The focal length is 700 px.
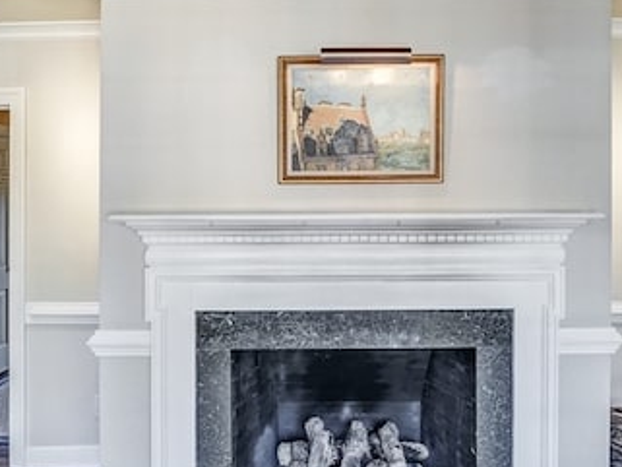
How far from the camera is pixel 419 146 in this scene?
279 centimetres

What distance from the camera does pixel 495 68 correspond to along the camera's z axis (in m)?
2.77

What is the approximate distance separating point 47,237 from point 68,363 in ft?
2.17

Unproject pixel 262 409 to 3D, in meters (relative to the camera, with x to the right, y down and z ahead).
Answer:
(-0.20, 0.76, 2.98)

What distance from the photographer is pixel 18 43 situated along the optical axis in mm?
3755

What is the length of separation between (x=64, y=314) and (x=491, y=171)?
2.30m

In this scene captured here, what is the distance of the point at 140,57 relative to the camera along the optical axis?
2885 millimetres

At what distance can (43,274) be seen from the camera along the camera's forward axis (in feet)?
12.3

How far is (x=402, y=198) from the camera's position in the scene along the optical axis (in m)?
2.81

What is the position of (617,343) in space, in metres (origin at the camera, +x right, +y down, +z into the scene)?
(1.24, 0.44, 2.69)

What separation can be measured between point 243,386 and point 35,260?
153cm

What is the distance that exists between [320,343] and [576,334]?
1032mm

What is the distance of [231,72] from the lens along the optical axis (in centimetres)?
287

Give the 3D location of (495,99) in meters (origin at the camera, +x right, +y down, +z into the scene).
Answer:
(0.74, -0.53, 2.77)

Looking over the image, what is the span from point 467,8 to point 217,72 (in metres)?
1.02

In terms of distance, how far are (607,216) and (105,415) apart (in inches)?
85.3

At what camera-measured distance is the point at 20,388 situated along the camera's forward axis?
12.3ft

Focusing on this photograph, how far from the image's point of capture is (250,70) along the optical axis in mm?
2861
